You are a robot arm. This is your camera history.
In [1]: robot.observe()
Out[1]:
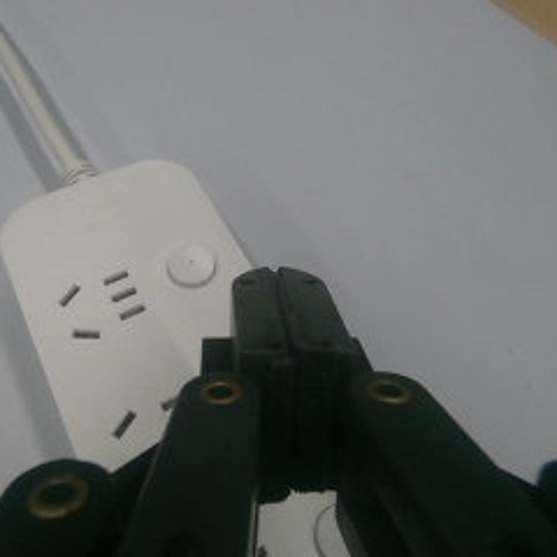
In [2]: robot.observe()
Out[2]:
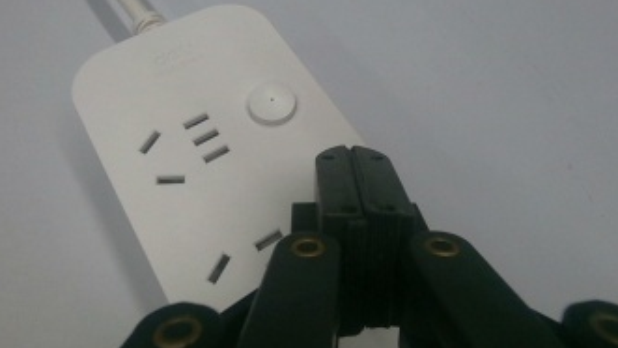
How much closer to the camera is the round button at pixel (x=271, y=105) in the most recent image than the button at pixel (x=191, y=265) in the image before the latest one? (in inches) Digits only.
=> 1.3
